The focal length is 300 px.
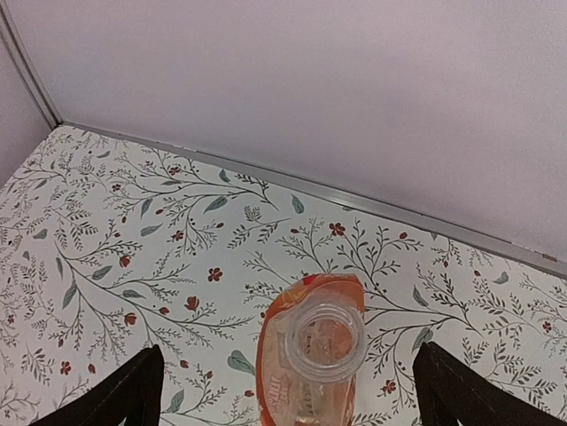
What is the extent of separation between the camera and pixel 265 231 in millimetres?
344

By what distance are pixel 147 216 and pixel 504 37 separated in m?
0.426

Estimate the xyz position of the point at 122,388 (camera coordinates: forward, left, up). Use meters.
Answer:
(0.066, 0.045, -0.049)

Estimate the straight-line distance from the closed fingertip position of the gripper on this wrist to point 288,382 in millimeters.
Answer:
39

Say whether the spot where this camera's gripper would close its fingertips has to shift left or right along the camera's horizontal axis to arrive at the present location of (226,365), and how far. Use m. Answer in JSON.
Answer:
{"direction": "left", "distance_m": 0.057}

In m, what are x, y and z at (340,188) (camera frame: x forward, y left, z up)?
(0.391, -0.073, 0.030)

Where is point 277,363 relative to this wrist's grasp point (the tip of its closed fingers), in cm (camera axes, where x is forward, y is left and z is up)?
(3.7, 0.5, -1.9)

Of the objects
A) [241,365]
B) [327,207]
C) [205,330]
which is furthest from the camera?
[327,207]

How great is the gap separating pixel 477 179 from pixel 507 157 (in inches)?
1.85

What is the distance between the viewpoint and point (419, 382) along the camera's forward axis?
88mm

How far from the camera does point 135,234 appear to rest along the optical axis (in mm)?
345

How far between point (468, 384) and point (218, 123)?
0.382 m

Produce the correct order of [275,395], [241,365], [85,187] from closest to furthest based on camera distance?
1. [275,395]
2. [241,365]
3. [85,187]

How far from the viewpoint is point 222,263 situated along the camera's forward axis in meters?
0.322

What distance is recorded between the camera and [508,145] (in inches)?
9.48

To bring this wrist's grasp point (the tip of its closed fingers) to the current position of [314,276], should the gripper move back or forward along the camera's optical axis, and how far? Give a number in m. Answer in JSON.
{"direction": "forward", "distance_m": 0.100}

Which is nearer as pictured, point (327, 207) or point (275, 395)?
point (275, 395)

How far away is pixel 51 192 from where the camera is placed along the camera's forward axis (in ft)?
1.290

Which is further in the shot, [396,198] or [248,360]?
[396,198]

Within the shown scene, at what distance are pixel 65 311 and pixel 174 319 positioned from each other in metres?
0.150

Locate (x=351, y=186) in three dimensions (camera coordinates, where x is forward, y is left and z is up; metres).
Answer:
(0.380, -0.085, 0.032)

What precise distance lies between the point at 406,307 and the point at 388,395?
93mm

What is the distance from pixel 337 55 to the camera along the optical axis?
0.249 metres

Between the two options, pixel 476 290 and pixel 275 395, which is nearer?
pixel 275 395

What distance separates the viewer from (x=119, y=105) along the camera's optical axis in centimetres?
42.1

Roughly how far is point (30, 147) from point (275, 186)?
0.575 meters

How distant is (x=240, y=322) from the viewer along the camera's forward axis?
0.284 meters
